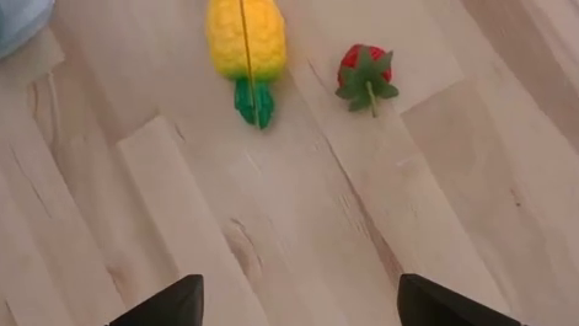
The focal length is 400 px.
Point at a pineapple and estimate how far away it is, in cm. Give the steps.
Pixel: (246, 41)
Edges: (214, 63), (284, 63)
Size in the image = 284 - 214 = 70 px
Physical size ≈ 4.2 cm
Depth = focal length * physical size / size in the image = 400 * 4.2 / 70 = 24.0 cm
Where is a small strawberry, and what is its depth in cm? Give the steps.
Pixel: (364, 71)
Edges: (361, 109), (377, 48)
Size in the image = sqrt((377 - 361)^2 + (109 - 48)^2) = 63 px
Physical size ≈ 3.5 cm
Depth = focal length * physical size / size in the image = 400 * 3.5 / 63 = 22.2 cm
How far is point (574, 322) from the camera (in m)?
0.234
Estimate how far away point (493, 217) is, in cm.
24.3
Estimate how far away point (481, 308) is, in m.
0.085
